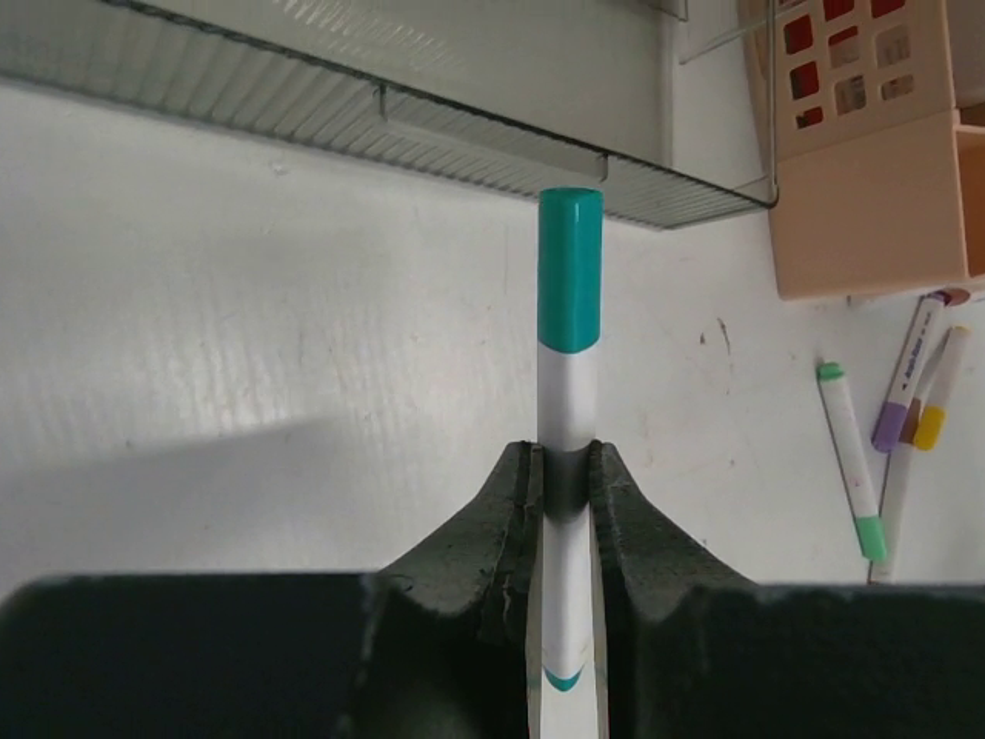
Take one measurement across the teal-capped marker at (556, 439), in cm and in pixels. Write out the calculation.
Physical size: about 1.0 cm
Edge pixels: (537, 439), (590, 440)
Size in pixels = sqrt((590 - 537)^2 + (440 - 439)^2) = 53 px
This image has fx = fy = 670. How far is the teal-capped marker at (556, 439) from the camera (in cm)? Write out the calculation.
Distance from the camera = focal length * physical size / size in pixels = 670 * 1.0 / 53 = 12.6 cm
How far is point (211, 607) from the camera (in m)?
0.03
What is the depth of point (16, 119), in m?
0.15
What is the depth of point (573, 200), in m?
0.11
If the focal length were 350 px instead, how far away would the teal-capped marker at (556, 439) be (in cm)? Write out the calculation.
Distance from the camera = focal length * physical size / size in pixels = 350 * 1.0 / 53 = 6.6 cm
